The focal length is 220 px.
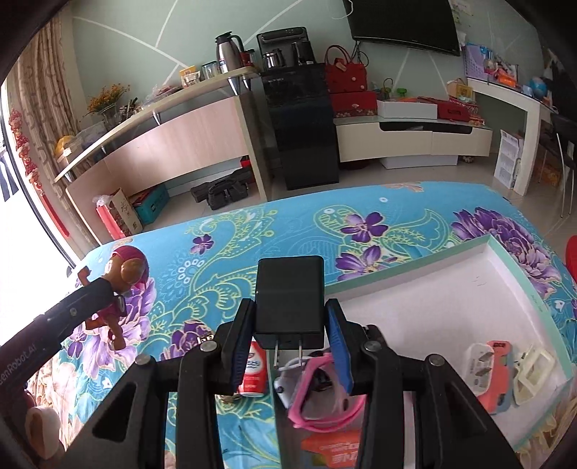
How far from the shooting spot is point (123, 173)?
1259mm

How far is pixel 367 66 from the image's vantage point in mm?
1033

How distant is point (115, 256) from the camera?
0.403ft

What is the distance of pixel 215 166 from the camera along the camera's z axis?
1486 mm

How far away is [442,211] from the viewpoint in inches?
11.00

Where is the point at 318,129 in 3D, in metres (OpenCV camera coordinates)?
(0.164, -0.631, 1.048)

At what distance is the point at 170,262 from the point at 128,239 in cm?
21.3

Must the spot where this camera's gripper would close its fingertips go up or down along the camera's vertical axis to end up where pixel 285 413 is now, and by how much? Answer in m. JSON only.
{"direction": "down", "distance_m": 0.095}

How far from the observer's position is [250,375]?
6.63 inches

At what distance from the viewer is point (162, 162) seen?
126.8 cm

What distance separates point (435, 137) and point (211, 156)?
1460 mm

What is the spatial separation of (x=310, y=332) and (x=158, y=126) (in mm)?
1542

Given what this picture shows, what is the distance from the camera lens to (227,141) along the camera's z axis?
1233 millimetres

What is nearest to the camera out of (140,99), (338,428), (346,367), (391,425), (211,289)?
(391,425)

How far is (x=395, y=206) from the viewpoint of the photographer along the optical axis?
30.9 centimetres

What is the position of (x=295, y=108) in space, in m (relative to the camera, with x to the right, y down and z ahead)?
(0.039, -0.712, 0.964)

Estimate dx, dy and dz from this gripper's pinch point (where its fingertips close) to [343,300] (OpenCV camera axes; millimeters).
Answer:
(58, 18, 92)

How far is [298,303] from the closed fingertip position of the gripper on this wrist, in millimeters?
19

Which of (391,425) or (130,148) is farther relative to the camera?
(130,148)

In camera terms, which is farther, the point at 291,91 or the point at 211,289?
the point at 291,91

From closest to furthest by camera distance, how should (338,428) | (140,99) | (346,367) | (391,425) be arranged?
(391,425), (346,367), (338,428), (140,99)

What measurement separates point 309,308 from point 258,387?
109mm

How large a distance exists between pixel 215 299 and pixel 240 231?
122 mm

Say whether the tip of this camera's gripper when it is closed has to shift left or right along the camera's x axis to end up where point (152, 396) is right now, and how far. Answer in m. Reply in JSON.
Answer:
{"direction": "left", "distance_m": 0.046}

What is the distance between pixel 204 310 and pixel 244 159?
1.34 meters

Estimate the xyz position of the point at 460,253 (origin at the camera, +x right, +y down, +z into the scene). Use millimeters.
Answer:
(208, 6, 206)
